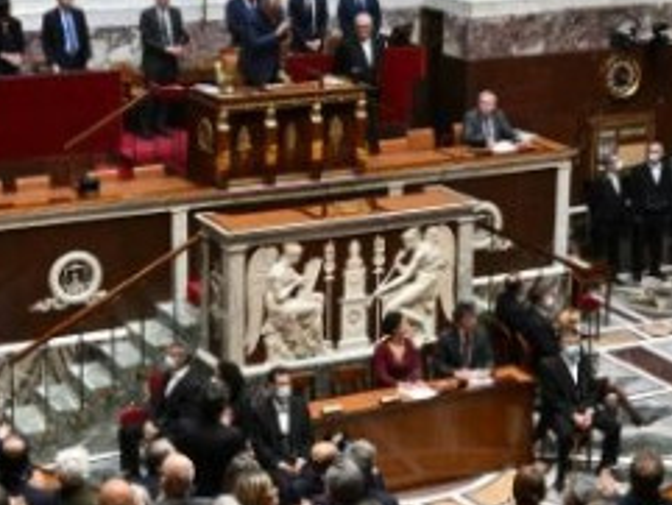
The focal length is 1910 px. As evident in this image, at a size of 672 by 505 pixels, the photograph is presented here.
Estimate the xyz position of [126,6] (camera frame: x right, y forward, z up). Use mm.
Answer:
(-1707, 15617, 1998)

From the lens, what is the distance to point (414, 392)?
38.5 feet

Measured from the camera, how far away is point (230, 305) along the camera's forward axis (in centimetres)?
1260

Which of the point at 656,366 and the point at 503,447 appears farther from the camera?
the point at 656,366

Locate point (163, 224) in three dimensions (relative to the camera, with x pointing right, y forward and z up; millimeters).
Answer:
(-1221, 13467, 197)

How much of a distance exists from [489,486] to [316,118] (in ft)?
11.0

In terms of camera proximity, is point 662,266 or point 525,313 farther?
point 662,266

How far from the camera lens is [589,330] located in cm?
1479

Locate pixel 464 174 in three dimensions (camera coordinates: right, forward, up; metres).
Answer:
(0.98, 14.67, 0.59)

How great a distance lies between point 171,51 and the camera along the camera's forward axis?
14809 millimetres

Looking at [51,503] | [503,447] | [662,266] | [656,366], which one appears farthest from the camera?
[662,266]

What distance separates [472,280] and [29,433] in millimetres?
3648

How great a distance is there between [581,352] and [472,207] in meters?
1.36

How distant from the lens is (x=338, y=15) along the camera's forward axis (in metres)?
15.7

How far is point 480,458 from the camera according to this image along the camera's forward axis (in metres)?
12.0

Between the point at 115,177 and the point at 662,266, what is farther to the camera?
the point at 662,266

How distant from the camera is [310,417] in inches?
441

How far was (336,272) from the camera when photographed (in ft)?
42.6

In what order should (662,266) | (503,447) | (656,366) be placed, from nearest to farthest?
(503,447)
(656,366)
(662,266)

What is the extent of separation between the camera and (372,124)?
14605mm

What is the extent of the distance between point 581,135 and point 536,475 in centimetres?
1073

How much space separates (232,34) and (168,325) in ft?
8.76

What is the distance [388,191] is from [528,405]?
2697mm
